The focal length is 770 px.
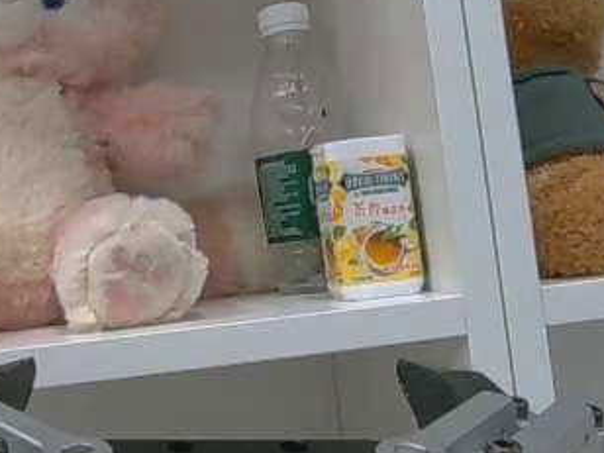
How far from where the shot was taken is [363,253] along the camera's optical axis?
0.39 meters

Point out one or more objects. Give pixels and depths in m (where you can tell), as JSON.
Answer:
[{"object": "green-labelled can", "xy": [365, 214], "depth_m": 0.388}, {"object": "water bottle", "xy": [289, 144]}, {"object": "pink plush", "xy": [6, 144], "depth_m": 0.411}]

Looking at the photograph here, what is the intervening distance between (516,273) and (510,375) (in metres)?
0.05

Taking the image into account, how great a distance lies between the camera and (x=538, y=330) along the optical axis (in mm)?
370

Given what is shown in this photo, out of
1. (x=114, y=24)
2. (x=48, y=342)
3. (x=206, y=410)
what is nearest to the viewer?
(x=48, y=342)

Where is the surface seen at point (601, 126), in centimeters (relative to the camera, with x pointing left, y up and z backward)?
(-18.4, 6.3, -50.7)

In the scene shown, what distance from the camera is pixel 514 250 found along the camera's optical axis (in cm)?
36.9

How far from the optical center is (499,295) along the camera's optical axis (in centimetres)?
36.6

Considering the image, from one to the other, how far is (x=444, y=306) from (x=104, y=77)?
0.25 m

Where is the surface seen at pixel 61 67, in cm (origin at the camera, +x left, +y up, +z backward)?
(14.4, 9.6, -44.3)

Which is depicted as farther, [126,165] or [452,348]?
[126,165]

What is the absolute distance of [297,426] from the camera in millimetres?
585

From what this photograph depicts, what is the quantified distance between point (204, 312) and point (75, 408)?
0.657ft

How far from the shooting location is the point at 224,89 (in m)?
0.58

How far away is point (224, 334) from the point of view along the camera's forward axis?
33.6 cm

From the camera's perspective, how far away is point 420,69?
1.237 ft

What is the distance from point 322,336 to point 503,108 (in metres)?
0.14

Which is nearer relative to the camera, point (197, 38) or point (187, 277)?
point (187, 277)
